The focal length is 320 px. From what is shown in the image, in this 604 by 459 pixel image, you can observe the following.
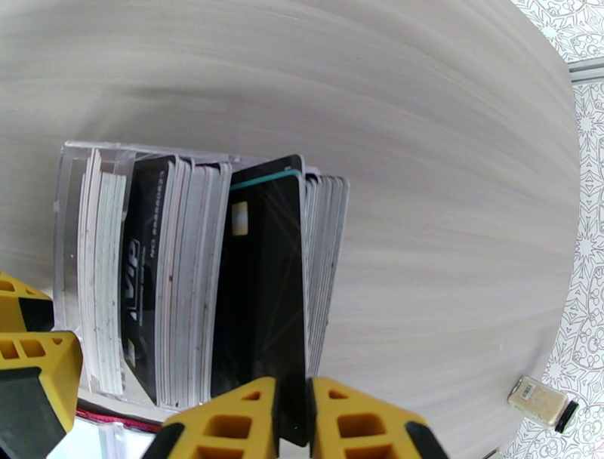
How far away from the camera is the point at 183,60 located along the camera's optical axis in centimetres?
14.2

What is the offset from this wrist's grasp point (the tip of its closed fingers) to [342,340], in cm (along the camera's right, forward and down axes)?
(2.4, 10.0, 1.7)

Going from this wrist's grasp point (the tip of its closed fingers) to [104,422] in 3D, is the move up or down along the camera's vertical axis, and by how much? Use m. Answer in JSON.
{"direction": "down", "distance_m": 0.068}

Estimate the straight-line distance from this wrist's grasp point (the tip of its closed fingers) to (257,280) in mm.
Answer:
38

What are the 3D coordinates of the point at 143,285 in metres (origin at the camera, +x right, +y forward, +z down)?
(-0.052, 0.095, 0.017)

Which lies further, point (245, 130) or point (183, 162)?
point (245, 130)

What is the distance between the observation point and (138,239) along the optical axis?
0.325 ft

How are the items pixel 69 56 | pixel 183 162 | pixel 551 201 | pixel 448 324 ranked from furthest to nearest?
pixel 551 201, pixel 448 324, pixel 69 56, pixel 183 162

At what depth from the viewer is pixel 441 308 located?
0.217 m

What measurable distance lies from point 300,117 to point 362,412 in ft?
0.482

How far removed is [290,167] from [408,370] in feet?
0.637

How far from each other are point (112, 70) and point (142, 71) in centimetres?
1.8

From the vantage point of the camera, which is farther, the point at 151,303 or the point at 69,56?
the point at 69,56

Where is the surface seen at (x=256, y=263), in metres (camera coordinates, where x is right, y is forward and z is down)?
(-0.013, 0.094, 0.009)

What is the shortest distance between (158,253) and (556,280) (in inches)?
16.81

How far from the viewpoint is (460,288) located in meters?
0.221

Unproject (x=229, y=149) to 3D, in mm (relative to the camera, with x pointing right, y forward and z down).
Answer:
(-36, 156, -43)

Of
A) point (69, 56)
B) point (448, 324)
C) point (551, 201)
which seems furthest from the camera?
point (551, 201)

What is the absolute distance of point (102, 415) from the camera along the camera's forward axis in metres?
0.141

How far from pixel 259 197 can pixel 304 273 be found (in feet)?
0.088

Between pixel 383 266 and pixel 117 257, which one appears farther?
pixel 383 266

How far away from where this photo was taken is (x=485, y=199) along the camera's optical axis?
223 millimetres

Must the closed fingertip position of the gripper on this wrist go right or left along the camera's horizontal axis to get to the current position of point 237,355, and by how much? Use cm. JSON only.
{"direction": "left", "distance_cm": 2.3}

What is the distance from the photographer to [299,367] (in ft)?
0.271

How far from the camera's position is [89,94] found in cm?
12.7

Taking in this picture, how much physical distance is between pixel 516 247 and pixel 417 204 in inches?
5.50

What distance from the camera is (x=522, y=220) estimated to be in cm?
24.7
